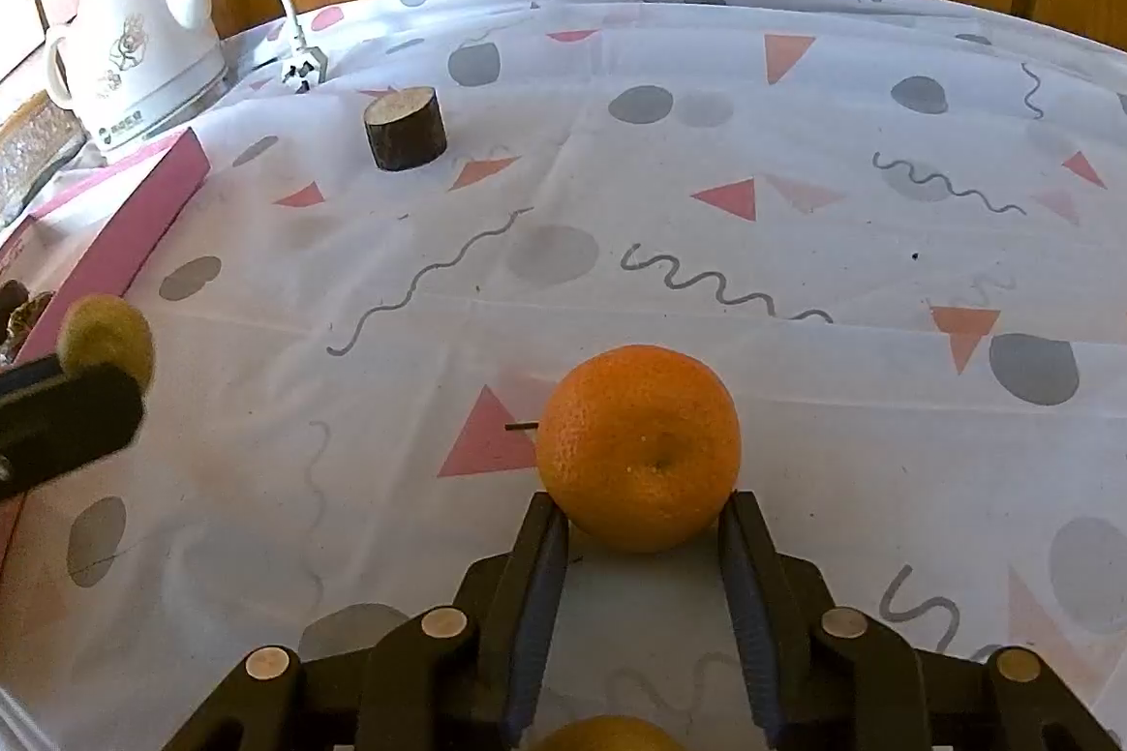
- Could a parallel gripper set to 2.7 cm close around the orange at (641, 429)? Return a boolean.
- False
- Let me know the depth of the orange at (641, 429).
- That's 10.6 cm.
